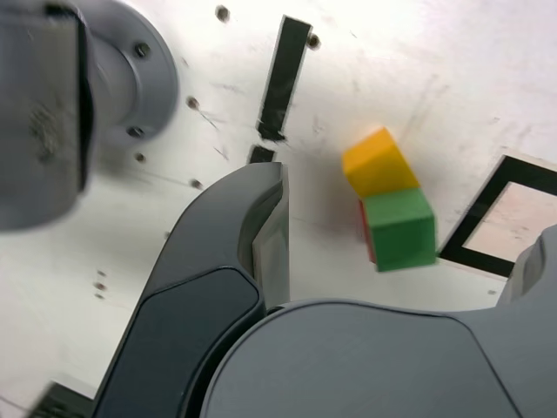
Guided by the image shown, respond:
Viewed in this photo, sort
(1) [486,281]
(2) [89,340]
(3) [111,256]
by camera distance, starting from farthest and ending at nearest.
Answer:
1. (2) [89,340]
2. (3) [111,256]
3. (1) [486,281]

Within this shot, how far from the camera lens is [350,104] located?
0.249 metres

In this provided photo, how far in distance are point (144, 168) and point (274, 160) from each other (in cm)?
11.5

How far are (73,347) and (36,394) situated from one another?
155 mm

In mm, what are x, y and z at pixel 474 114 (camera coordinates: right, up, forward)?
(144, 69, 244)

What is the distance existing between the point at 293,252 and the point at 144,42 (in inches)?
8.26

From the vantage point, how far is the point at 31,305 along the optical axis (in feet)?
1.322

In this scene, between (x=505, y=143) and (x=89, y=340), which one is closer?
(x=505, y=143)

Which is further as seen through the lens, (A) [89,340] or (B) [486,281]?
(A) [89,340]

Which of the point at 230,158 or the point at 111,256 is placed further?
the point at 111,256

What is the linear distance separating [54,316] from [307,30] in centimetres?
42.4

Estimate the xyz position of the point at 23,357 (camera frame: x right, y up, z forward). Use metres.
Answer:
(-0.343, -0.202, 0.459)

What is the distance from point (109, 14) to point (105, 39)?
0.052 feet

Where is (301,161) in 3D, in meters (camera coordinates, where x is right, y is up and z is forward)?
(0.021, 0.039, 0.276)

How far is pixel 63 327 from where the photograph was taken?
1.374 feet

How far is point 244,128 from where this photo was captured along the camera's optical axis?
267 mm

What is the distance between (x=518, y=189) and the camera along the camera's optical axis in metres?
0.270

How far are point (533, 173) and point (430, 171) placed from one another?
7.8 centimetres

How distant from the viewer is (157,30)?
0.235 m

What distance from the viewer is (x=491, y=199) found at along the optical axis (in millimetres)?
276

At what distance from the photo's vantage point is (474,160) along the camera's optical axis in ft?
0.857

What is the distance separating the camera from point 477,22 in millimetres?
215

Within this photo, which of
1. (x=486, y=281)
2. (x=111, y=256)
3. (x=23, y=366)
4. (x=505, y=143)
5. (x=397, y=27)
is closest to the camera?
(x=397, y=27)
